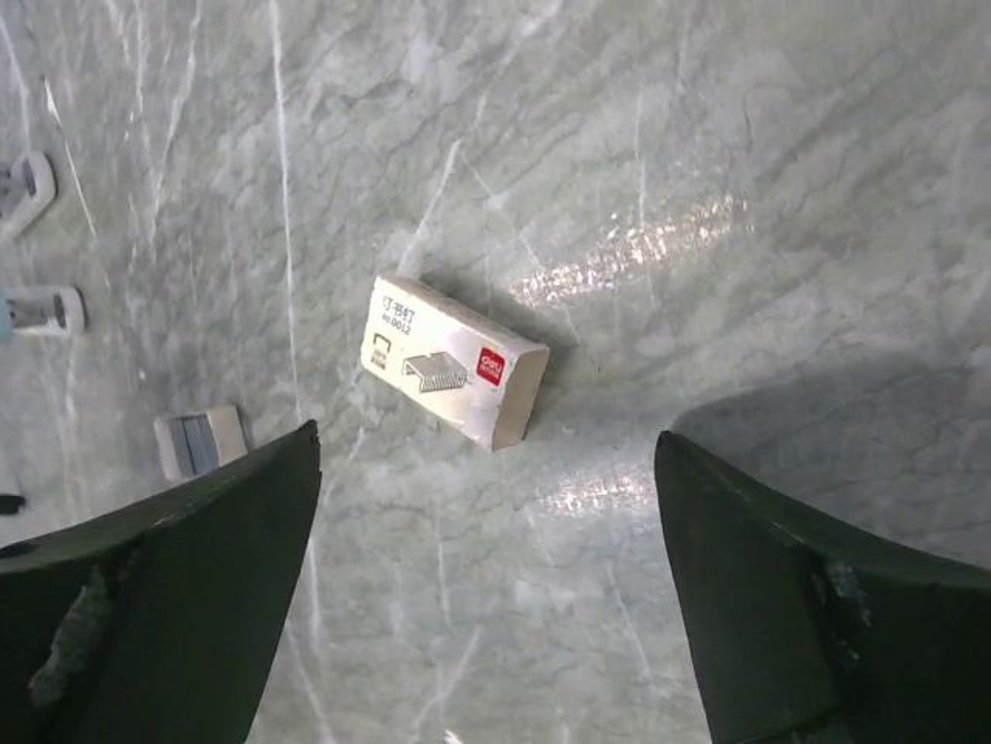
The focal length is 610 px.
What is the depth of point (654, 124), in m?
0.140
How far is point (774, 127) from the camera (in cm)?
12.6
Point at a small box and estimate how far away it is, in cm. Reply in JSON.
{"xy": [462, 365], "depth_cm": 16.7}
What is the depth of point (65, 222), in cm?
35.1
